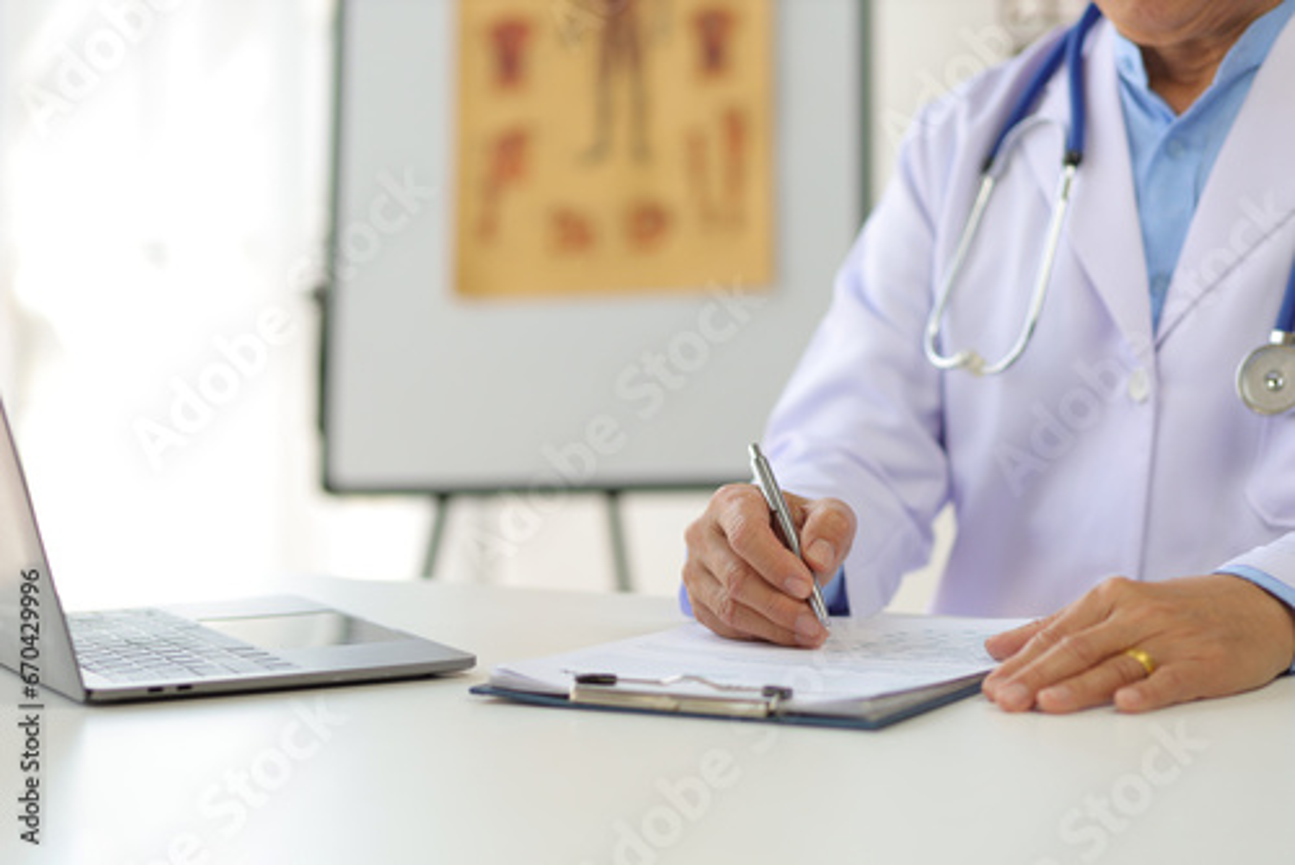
How wide must the gripper open to fit around the silver pen? Close to 0.01 meters.
How far away does the clipboard at (767, 672) sit from the point where this was shot? Somewhere near 1.22 meters.
What distance separates the laptop keyboard at (164, 648) from the silver pen at (786, 524)? My estimate is 0.39 meters.
From the image, estimate how long the black clipboard clip really is. My estimate is 0.12 meters.
What is the distance between the camera and the black clipboard clip? 1.14 meters, roughly.
I want to know how far the black clipboard clip at (677, 700) is from the clipboard at (767, 672). Straight line: 0.09 meters.
